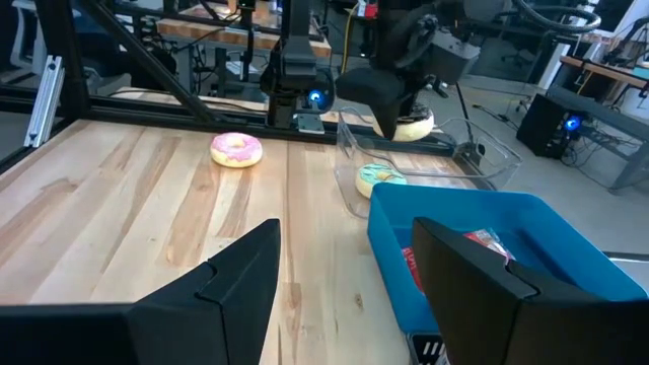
Input: How far is the mint-iced donut at [375, 172] beyond where the jaws currently end, along the gripper axis? Give it in inches. No need to be exact. Answer in JSON.
Output: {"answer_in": 14}
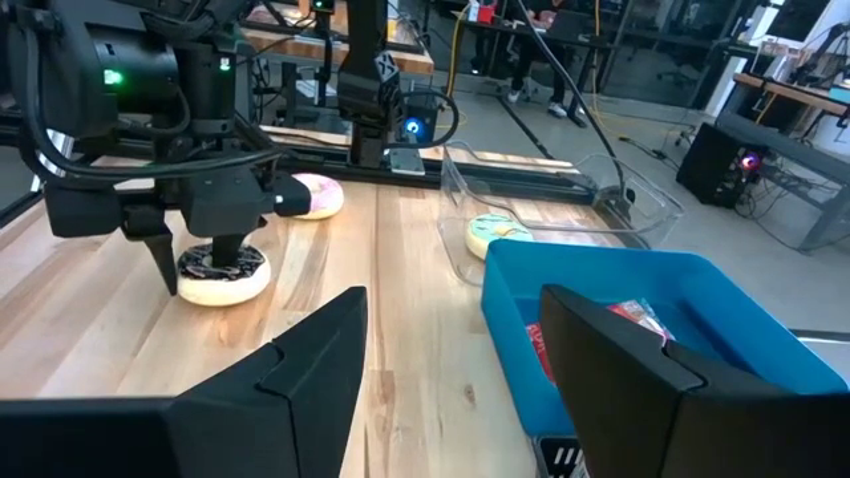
Input: How far is the mint-frosted donut at [492, 226] beyond where the jaws currently end, along the gripper axis? Give it in inches. No need to be exact. Answer in JSON.
Output: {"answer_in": 16}
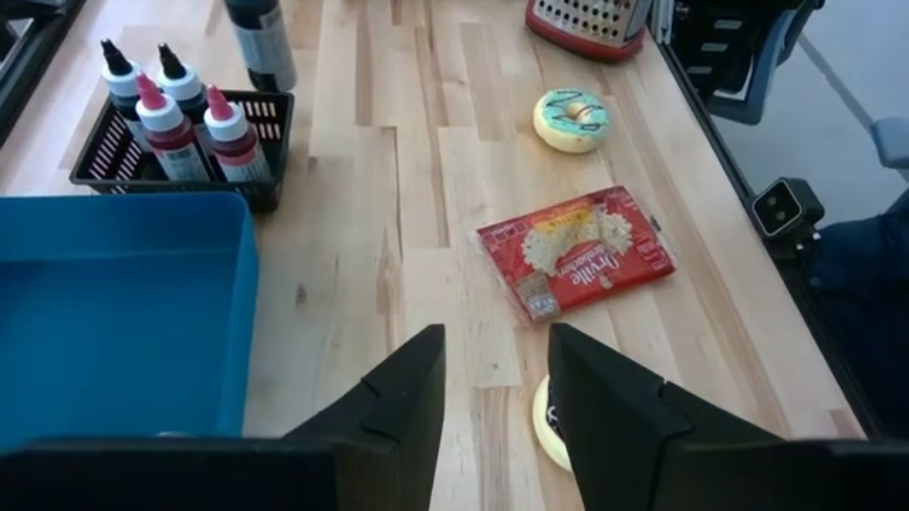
Input: How far is the donut at [570, 112] beyond where the jaws currently end, along the gripper axis? Give it in inches. No need to be exact. Answer in JSON.
Output: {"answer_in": 17}
